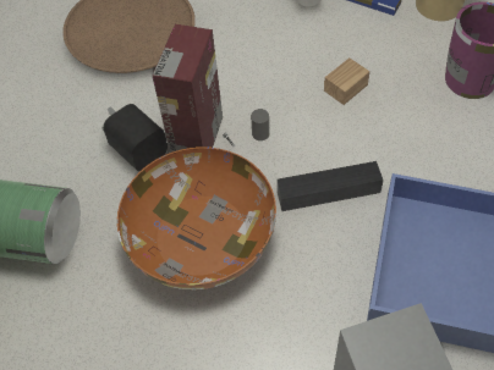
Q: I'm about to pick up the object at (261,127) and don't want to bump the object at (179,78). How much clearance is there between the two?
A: 3.4 centimeters
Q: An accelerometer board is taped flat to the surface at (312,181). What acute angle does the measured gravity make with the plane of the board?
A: 90 deg
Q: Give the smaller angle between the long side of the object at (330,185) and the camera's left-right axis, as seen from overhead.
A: 10 deg
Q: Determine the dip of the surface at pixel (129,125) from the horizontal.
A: 1 deg
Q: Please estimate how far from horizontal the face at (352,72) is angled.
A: 0 deg
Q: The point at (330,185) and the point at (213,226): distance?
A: 11.5 centimeters
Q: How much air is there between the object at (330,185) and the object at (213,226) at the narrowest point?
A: 1.4 centimeters
